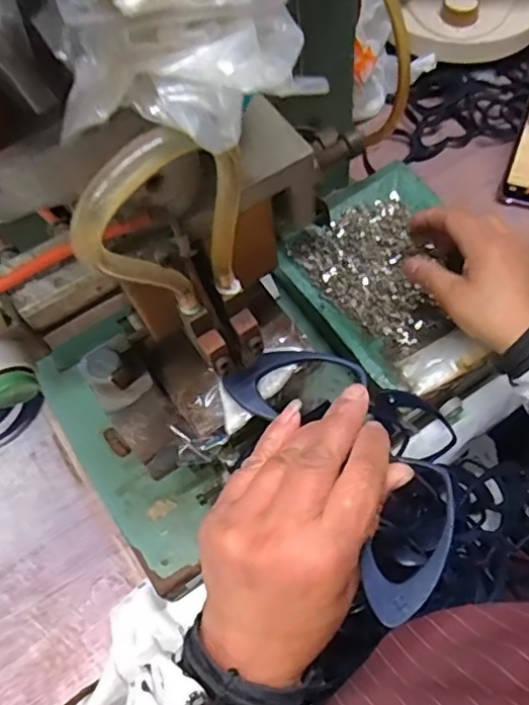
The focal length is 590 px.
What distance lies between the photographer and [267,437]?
287mm

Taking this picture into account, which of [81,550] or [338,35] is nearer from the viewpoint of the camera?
[338,35]

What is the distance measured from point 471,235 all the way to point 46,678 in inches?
17.10

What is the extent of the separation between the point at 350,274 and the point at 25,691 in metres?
0.387

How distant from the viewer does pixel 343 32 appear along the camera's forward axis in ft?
1.298

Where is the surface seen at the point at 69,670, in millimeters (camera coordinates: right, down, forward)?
(-138, 228, 434)

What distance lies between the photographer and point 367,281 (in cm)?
47.2

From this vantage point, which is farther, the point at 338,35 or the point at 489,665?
the point at 338,35

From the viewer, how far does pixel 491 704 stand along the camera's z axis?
0.811 feet

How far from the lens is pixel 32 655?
44.1 centimetres

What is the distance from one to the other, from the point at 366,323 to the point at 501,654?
256 millimetres

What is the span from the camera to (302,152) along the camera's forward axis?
24.0cm

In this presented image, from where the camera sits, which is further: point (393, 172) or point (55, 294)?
point (393, 172)

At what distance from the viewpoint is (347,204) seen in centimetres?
51.1

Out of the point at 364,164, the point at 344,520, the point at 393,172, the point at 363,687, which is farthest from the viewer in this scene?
the point at 364,164

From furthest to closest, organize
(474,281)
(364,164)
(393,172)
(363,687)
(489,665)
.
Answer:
(364,164) → (393,172) → (474,281) → (363,687) → (489,665)

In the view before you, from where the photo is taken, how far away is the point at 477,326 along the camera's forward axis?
1.299 ft

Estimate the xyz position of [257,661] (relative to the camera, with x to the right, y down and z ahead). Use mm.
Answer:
(-2, 134, 254)

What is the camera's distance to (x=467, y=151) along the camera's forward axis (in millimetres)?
625

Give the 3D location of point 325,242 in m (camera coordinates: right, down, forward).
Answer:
(0.052, -0.091, 0.488)

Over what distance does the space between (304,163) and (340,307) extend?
22.7 centimetres

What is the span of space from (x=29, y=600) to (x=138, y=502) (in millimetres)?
118

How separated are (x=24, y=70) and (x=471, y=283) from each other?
0.991 feet
